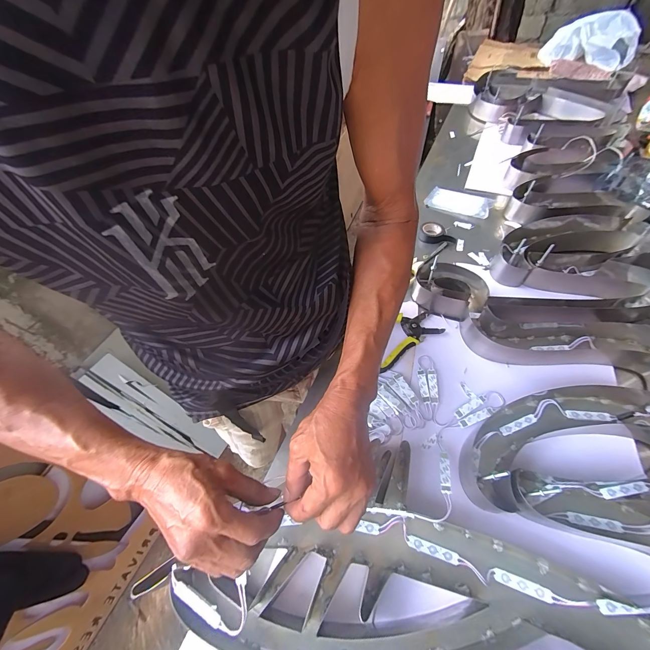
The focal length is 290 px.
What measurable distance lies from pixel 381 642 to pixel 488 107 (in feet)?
4.737

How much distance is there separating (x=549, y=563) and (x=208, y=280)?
1.614 ft

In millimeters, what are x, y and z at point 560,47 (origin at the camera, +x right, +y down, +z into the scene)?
(990, -1167, 1212)

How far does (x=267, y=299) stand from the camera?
0.273 m

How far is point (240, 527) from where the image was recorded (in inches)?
9.61

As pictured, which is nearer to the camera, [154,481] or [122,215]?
[122,215]

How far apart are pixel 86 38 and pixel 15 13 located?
0.79 inches

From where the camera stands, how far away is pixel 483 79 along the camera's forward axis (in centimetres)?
110.1

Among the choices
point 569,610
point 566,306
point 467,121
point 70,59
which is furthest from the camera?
point 467,121

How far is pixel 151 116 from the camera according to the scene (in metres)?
0.140

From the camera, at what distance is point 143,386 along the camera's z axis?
35.26 inches

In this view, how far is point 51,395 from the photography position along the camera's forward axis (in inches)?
11.05

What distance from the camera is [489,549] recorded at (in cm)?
35.3

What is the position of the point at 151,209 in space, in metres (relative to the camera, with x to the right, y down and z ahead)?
(-0.106, -0.070, 0.176)

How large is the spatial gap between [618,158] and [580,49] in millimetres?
901

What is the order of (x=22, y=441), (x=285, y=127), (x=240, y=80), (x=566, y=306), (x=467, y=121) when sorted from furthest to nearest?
1. (x=467, y=121)
2. (x=566, y=306)
3. (x=22, y=441)
4. (x=285, y=127)
5. (x=240, y=80)

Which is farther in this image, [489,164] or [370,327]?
[489,164]

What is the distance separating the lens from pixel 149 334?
27.7 centimetres

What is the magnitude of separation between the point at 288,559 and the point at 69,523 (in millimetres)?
901

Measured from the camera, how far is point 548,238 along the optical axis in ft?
2.154

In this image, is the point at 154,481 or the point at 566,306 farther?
the point at 566,306

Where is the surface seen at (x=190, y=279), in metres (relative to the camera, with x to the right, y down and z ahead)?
(-0.101, -0.034, 0.216)
